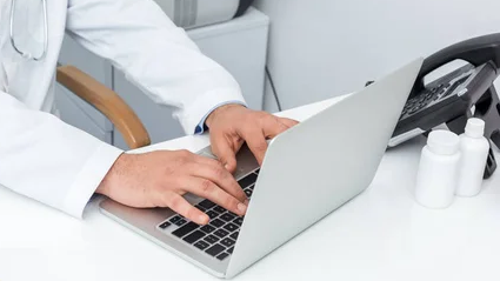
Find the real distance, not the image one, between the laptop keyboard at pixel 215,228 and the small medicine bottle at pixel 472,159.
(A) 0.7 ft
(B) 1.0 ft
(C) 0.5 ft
B

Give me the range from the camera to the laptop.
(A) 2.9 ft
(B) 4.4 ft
B

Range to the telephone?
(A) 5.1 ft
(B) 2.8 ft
A

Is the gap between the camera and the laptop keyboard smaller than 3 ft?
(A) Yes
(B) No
B

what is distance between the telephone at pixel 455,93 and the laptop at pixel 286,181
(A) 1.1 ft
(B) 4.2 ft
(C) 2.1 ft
A

